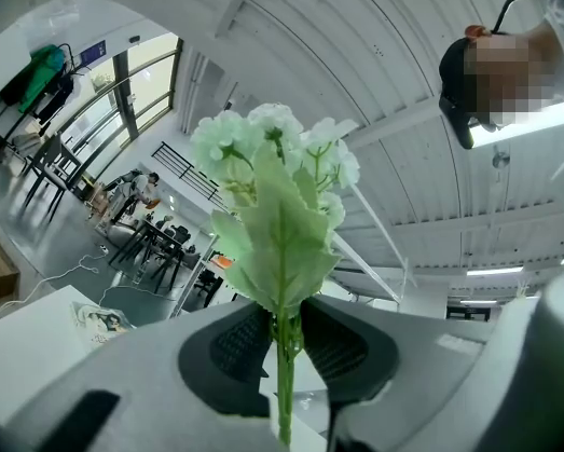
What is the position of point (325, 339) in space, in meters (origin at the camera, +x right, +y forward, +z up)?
(0.024, 0.080, -0.063)

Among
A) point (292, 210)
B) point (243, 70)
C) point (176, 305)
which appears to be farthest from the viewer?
point (243, 70)

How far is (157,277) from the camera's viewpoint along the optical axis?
208.3cm

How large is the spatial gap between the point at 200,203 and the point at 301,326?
6365 mm

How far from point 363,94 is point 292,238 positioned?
6.427ft

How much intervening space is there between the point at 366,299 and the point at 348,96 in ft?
8.114

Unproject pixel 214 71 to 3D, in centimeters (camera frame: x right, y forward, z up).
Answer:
(-188.2, 322.0, 424.9)

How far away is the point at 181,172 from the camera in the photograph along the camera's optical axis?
5.314 metres

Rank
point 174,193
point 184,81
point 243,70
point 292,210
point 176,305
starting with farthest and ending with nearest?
point 174,193
point 184,81
point 243,70
point 176,305
point 292,210

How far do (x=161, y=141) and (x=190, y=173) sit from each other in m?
1.635

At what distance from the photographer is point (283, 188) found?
0.264ft

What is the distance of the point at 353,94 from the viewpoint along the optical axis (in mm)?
1312

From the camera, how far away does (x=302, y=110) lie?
5.596 ft

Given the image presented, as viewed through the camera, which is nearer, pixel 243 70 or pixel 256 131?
pixel 256 131

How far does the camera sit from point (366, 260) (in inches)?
83.56

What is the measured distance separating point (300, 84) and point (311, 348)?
6.946 ft

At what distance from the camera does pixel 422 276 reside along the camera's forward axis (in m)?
3.660

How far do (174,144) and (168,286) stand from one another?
563.4cm

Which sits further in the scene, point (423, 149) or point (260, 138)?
point (423, 149)

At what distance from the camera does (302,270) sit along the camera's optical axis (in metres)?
0.089

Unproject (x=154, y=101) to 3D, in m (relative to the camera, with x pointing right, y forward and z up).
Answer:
(-3.827, 3.347, 3.675)

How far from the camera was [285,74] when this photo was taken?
1.372 m

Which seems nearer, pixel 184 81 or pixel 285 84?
pixel 285 84
